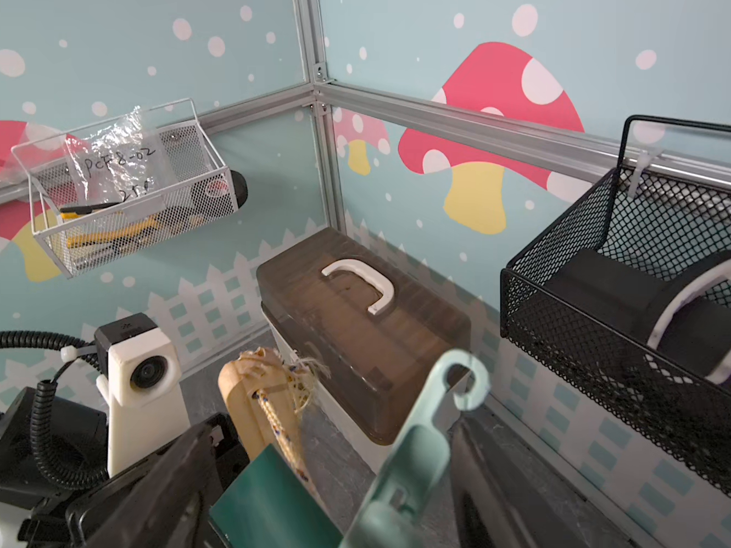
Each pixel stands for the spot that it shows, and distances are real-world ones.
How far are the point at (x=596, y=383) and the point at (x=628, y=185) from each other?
0.166 m
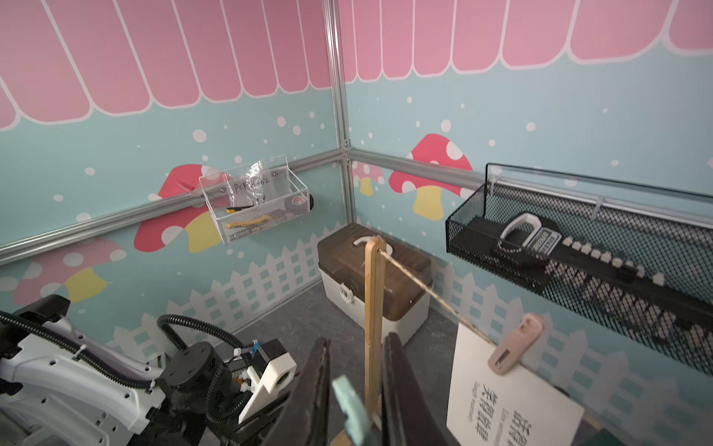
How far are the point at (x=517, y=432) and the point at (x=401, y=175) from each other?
0.639 m
